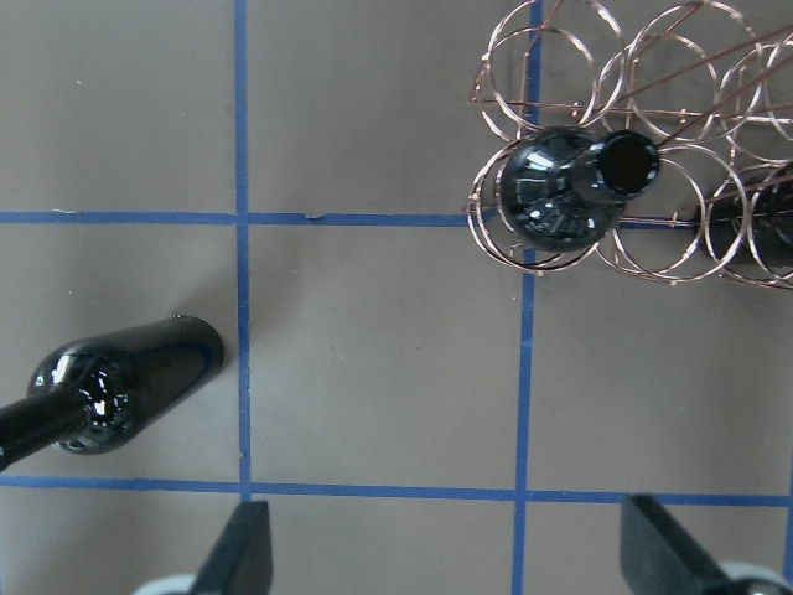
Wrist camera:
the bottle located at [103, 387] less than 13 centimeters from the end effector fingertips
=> No.
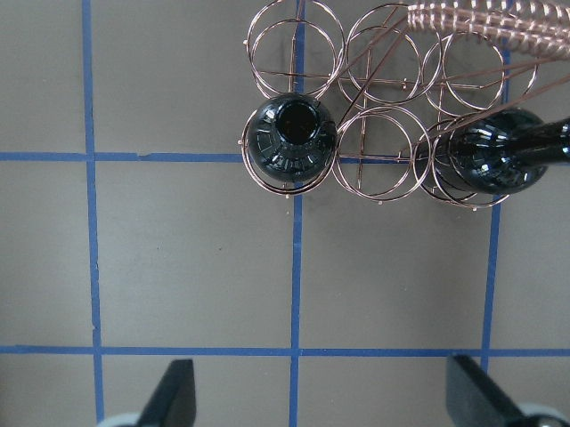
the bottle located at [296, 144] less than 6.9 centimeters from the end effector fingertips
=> No.
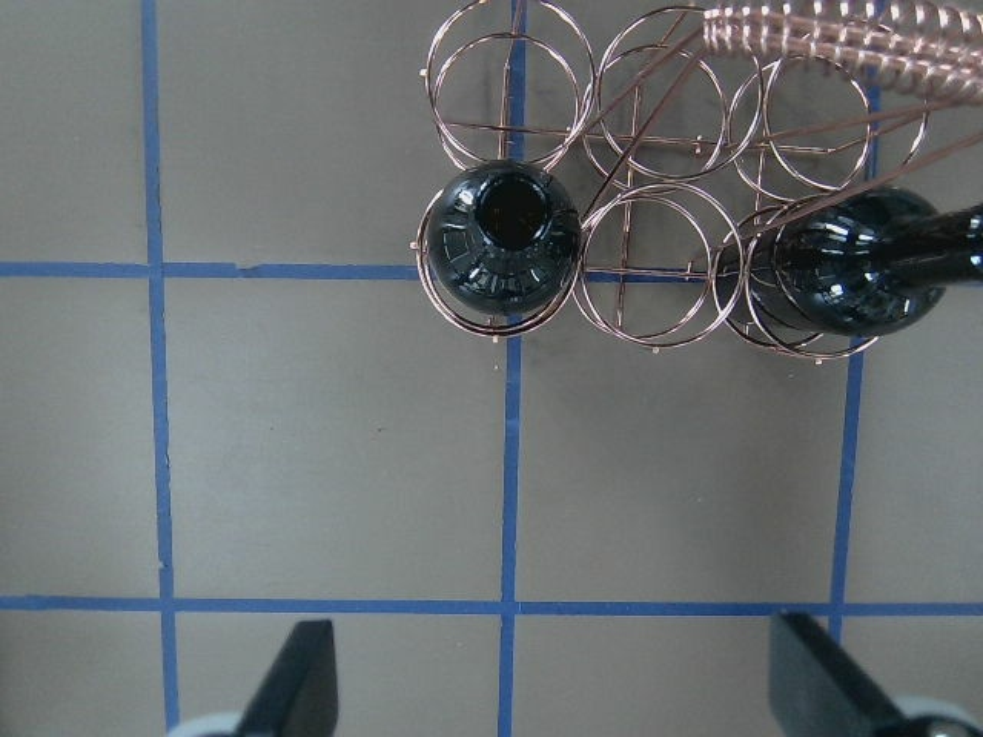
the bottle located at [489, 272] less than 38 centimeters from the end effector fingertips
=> Yes.
